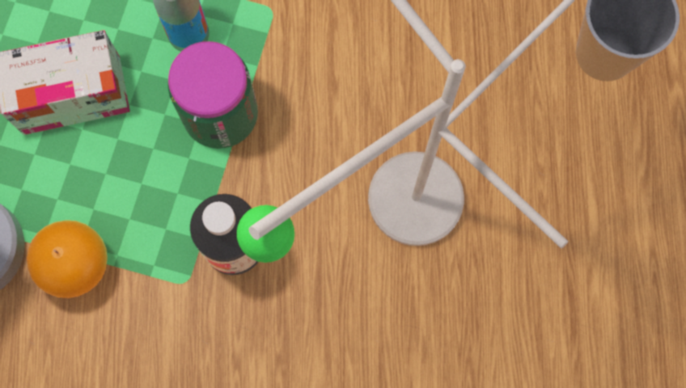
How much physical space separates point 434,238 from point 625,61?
308 mm

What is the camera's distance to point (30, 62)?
1049 millimetres

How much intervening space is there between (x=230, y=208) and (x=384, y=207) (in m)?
0.201

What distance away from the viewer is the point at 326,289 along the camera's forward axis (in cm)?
107.0

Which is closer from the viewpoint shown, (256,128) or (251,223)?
(251,223)

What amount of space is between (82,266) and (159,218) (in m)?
0.113

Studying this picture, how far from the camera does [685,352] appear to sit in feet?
3.463

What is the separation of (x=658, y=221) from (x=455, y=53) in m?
0.294

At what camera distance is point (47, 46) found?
3.456ft

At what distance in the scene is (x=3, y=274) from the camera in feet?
3.413

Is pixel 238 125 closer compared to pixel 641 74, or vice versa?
pixel 238 125

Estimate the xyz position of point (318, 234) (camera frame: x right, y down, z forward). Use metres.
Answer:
(-0.027, 0.045, 1.085)

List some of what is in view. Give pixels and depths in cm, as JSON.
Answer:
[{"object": "bottle", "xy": [221, 233], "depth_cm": 94.6}, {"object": "box", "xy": [61, 82], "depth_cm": 104.4}]

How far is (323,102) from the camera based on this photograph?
1121 millimetres

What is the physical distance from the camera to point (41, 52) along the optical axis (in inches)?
41.40

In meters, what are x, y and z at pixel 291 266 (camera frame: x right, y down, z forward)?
(-0.056, 0.079, 1.076)

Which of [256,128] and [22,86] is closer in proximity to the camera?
[22,86]

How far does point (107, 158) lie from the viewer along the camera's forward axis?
1.103 m
